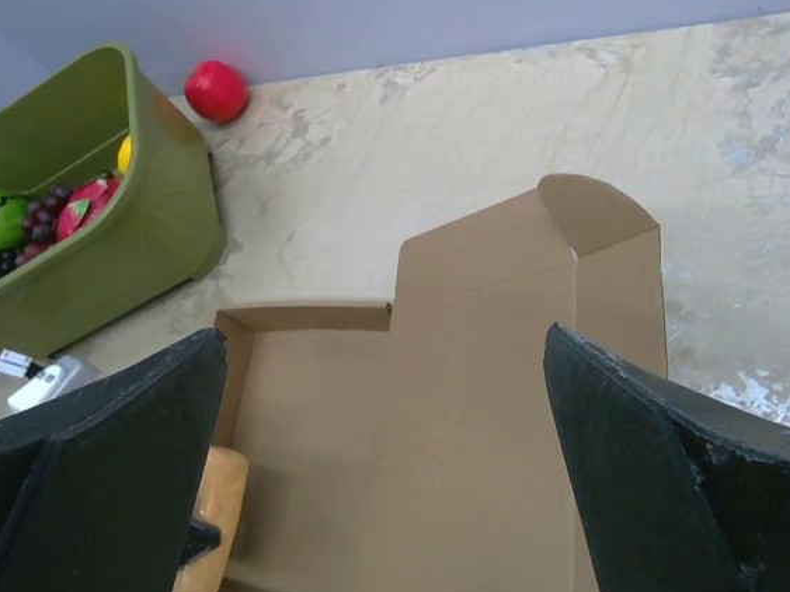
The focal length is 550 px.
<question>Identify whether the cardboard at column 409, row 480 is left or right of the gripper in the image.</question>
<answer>Easy: right.</answer>
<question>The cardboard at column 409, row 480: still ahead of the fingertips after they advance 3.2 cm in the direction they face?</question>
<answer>yes</answer>
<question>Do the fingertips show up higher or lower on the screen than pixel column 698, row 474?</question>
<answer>The fingertips are higher in the image.</answer>
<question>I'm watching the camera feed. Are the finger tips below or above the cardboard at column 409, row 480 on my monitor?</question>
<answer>In the shot, the finger tips are above the cardboard at column 409, row 480.</answer>
